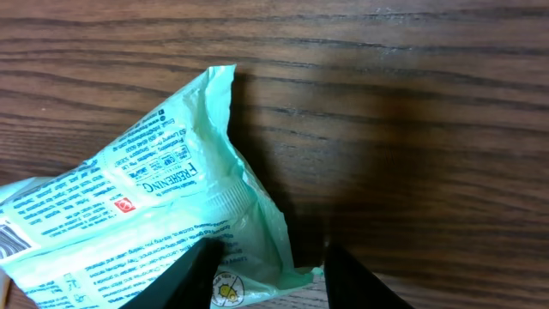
Prompt: Left or right of the gripper: the green packet?
Response: With respect to the fingers, the green packet is located on the left.

Prompt: is the barcode more right than the gripper fingers
Response: No.

Prompt: camera to the green packet distance pls
In centimetres, please.
Response: Along the camera's viewing axis, the green packet is 9.8 cm out.

